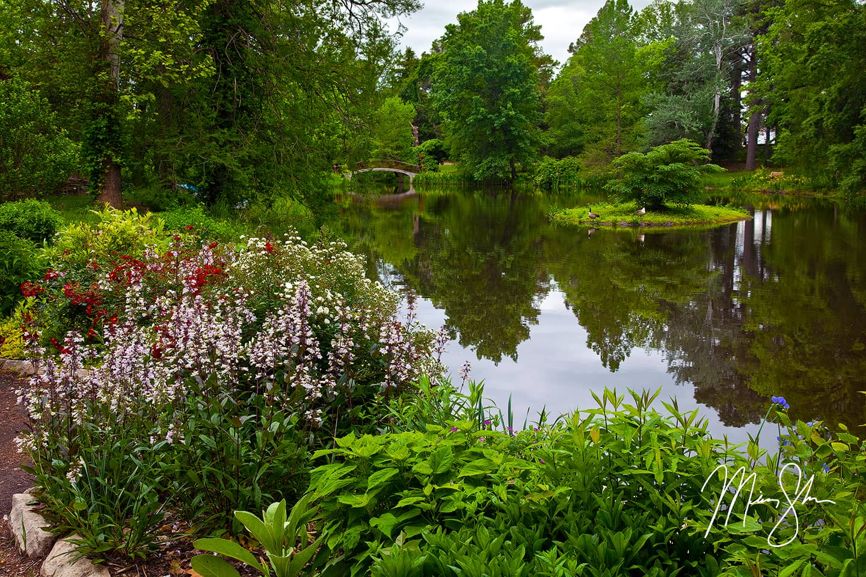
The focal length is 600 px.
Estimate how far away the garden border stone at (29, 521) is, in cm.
302.7
